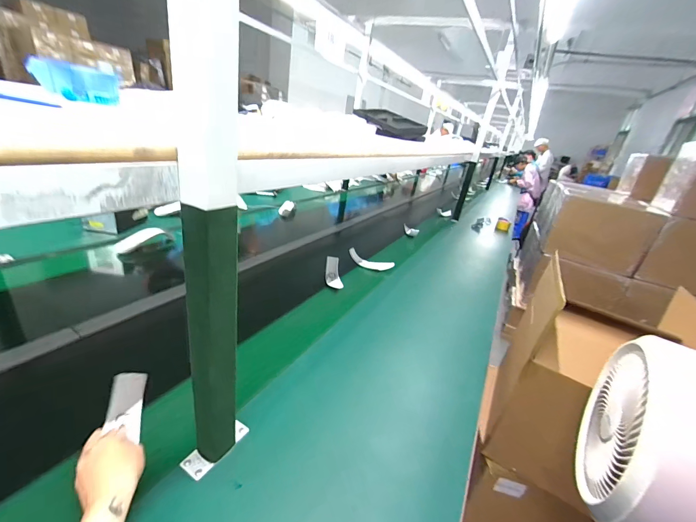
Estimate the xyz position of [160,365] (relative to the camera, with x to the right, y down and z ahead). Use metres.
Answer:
(-0.483, 0.268, 0.795)

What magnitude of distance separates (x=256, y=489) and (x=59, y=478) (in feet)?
0.854

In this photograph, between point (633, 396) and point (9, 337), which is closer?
point (633, 396)

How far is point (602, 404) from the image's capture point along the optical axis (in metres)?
0.523

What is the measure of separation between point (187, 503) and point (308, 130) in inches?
82.75

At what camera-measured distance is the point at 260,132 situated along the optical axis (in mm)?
2118

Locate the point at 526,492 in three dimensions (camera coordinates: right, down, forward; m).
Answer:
(0.568, 0.738, 0.986)

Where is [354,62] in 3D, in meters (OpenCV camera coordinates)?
(0.048, -1.428, 2.222)

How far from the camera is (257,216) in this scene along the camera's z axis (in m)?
2.588

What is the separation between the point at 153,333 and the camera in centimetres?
79.6

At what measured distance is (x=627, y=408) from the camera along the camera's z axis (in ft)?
1.444

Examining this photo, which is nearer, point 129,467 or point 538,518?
point 129,467

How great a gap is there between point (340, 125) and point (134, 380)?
1.919 metres

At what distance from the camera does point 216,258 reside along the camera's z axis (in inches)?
13.36

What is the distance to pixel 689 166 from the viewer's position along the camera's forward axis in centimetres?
121.2

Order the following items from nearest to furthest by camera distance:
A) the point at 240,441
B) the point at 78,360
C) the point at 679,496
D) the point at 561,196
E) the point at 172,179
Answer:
1. the point at 172,179
2. the point at 679,496
3. the point at 240,441
4. the point at 78,360
5. the point at 561,196

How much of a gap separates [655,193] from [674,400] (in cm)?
169.4

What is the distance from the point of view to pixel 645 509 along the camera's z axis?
1.220 feet

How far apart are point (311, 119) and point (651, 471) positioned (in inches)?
86.35

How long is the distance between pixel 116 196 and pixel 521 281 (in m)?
2.788

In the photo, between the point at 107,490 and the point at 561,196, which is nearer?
the point at 107,490

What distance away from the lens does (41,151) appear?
0.221 meters

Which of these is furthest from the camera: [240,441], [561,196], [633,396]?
[561,196]
